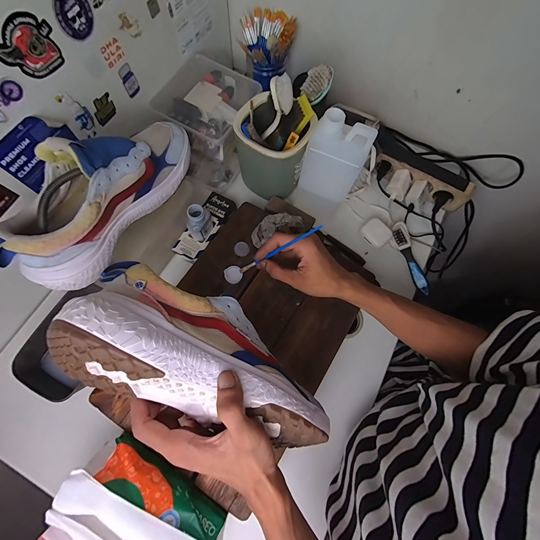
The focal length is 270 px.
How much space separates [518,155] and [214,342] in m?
0.884

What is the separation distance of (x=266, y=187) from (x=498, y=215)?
79.0cm

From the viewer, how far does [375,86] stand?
0.569 m

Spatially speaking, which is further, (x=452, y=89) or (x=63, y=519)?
(x=452, y=89)

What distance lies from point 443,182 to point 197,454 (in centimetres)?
59.5

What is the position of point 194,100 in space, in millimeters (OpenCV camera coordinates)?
(-140, -312, 489)

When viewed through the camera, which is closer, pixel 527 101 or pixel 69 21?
pixel 69 21

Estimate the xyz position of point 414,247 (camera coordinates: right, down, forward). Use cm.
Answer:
(29.3, -4.7, 53.9)

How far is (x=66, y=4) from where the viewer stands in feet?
1.034

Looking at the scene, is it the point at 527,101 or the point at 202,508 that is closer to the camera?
the point at 202,508

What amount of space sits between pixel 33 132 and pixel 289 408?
1.502 feet

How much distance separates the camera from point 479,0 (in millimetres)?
446

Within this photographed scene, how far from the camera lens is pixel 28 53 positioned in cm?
30.5

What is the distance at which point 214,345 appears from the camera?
0.252 meters

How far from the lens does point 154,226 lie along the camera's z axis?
0.510 metres

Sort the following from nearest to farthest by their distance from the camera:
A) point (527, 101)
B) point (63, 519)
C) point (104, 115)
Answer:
1. point (63, 519)
2. point (104, 115)
3. point (527, 101)

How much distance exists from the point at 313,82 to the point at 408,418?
497 mm

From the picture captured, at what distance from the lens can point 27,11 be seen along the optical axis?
288mm

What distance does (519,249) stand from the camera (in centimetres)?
85.8

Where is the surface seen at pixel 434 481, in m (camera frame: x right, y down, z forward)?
(0.158, 0.203, 0.255)

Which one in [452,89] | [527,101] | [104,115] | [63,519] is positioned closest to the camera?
[63,519]

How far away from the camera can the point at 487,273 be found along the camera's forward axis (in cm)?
97.9

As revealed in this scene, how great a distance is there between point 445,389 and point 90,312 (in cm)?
38.2
